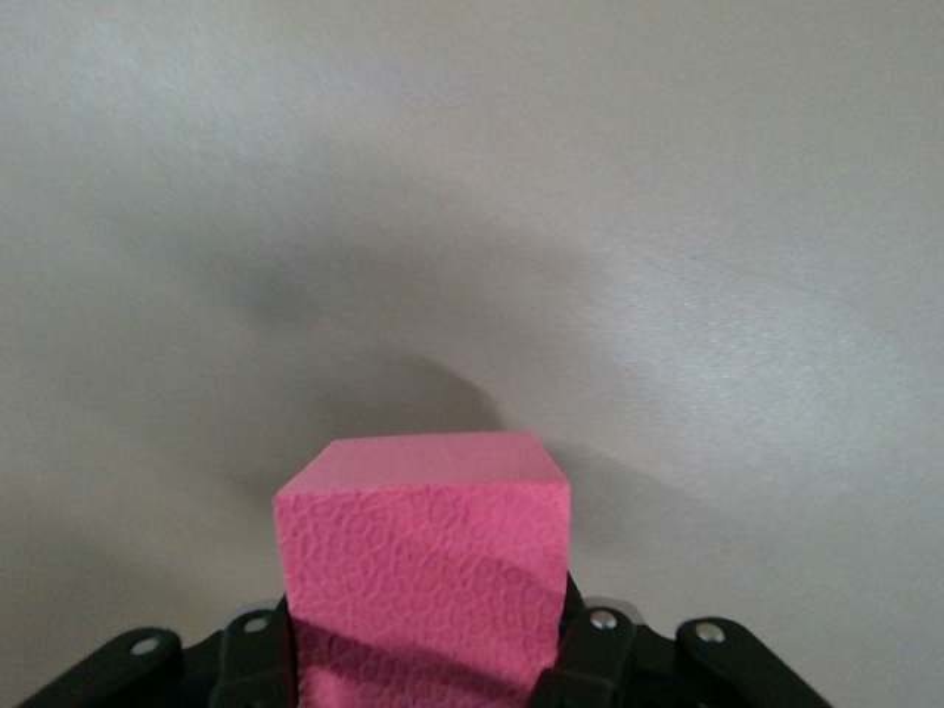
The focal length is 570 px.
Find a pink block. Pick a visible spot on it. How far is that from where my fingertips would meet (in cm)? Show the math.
Where the fingertips would meet: at (438, 564), depth ~ 16.4 cm
Pink block: at (424, 542), depth ~ 11.4 cm
Forward = object depth - fingertip depth = 11.4 - 16.4 = -5.0 cm
Right of the fingertips ~ 0.1 cm
Down from the fingertips ~ -2.3 cm
Distance = sqrt(forward**2 + right**2 + down**2) = sqrt((-5.0)**2 + 0.1**2 + (-2.3)**2) = 5.5 cm
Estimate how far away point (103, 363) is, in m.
0.22
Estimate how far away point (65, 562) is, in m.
0.23
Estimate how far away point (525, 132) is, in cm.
19.7
